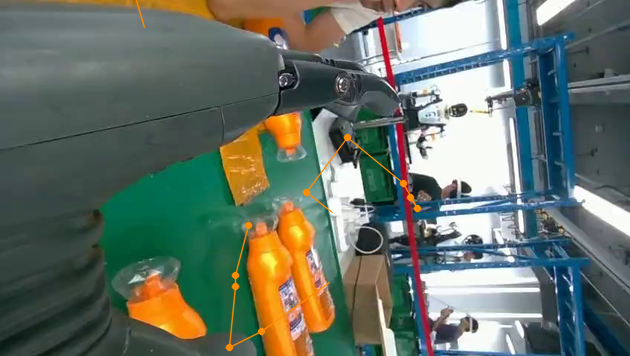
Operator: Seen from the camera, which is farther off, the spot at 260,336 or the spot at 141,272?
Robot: the spot at 260,336
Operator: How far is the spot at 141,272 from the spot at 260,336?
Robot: approx. 30.0 cm
